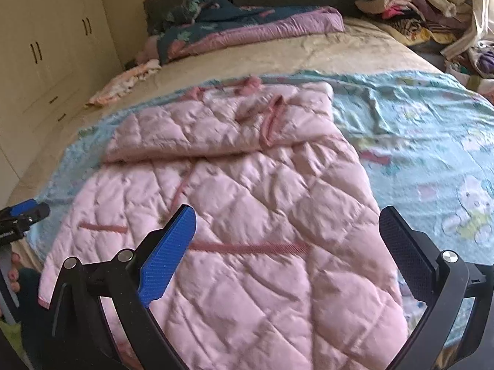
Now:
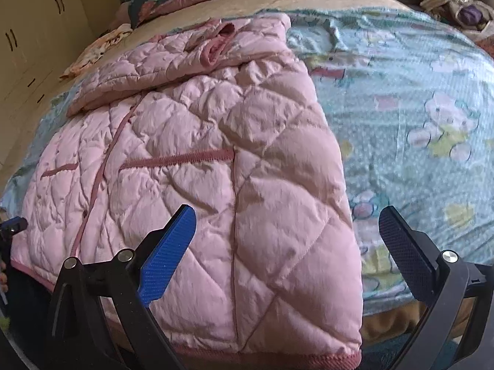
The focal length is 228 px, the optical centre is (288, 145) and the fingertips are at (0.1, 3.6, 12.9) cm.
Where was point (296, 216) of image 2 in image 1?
[365, 302]
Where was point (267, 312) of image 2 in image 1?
out of view
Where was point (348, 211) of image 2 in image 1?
[399, 293]
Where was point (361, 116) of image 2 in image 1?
[407, 208]
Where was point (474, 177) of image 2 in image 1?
[492, 252]
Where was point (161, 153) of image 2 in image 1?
[232, 240]
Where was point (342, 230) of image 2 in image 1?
[396, 309]
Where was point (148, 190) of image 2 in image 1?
[225, 276]
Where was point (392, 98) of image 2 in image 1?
[431, 186]
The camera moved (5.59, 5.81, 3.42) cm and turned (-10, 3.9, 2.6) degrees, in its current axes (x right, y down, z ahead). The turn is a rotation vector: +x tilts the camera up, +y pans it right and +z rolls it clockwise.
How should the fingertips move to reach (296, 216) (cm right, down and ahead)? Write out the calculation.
Same point in image 1: (365, 302)
Lens distortion: too large to triangulate
Estimated depth ≈ 14.6 cm
Right of the camera ≈ 0.6 cm
Down from the camera ≈ 4.8 cm
From the fingertips = (right, down, depth) - fingertips = (0.6, 4.8, 14.6) - (0.1, 3.6, 12.9) = (0.5, 1.2, 1.7) cm
If I closed now, would that point be between the fingertips? maybe
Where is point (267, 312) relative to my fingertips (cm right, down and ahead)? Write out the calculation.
Same point in image 1: out of view, so can't triangulate
Estimated depth ≈ 11.0 cm
Right of the camera ≈ -1.3 cm
Down from the camera ≈ 10.2 cm
From the fingertips = (right, down, depth) - fingertips = (-1.3, 10.2, 11.0) - (0.1, 3.6, 12.9) = (-1.4, 6.6, -1.9) cm
If I closed now, would that point be between the fingertips? no
